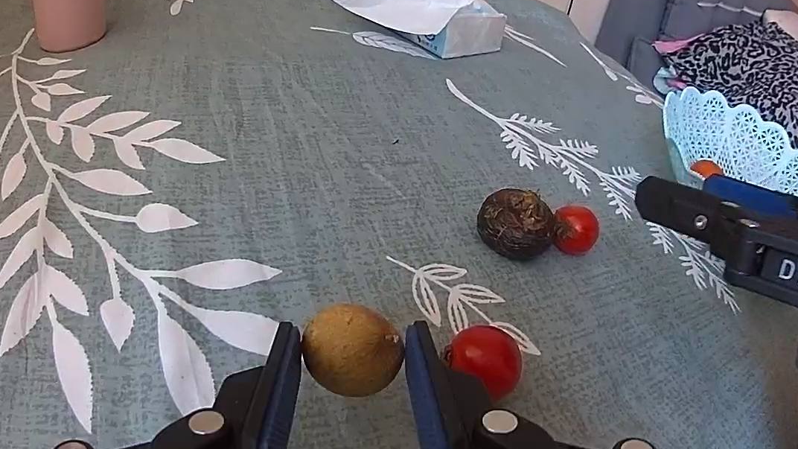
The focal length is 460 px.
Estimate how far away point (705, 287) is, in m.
0.225
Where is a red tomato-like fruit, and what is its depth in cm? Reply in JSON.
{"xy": [487, 353], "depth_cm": 15.0}
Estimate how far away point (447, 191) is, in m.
0.248
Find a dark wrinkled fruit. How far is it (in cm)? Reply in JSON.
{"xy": [516, 222], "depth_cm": 20.9}
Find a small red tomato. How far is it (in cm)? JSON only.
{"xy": [578, 228], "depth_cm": 21.5}
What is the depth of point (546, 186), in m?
0.269
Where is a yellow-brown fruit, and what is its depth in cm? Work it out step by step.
Position in the image: (350, 346)
Opposite edges: (312, 318), (390, 382)
Apparent span = sqrt((390 - 312)^2 + (382 - 318)^2) = 101 px
True span: about 2.7 cm
Depth = focal length * true span / apparent span = 460 * 2.7 / 101 = 12.3 cm
